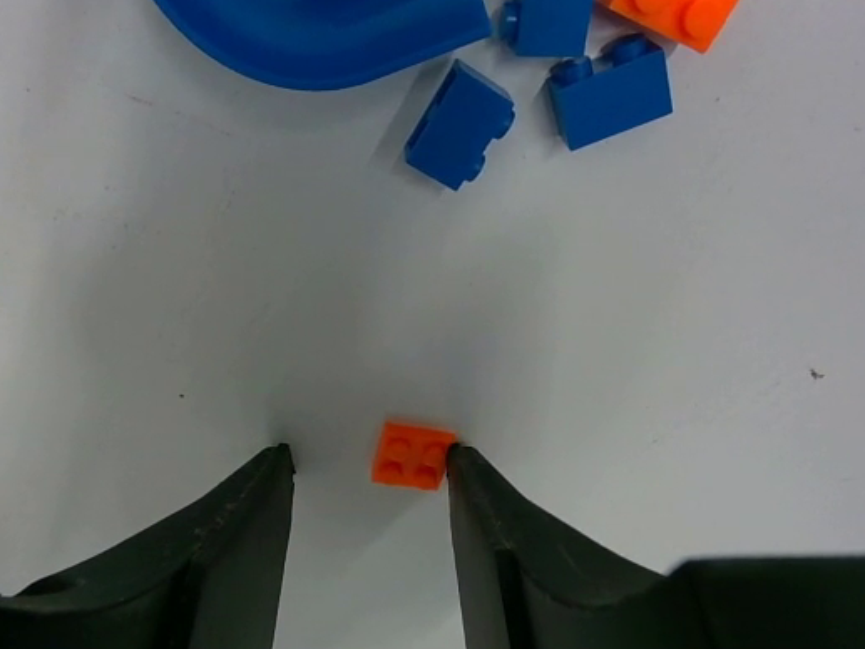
the blue lego at x=604, y=96 measured length: 1.7cm.
depth reading for the orange lego at x=412, y=454: 14.5cm.
width of the blue lego at x=604, y=96: 1.1cm.
depth at the blue lego at x=604, y=96: 9.6cm.
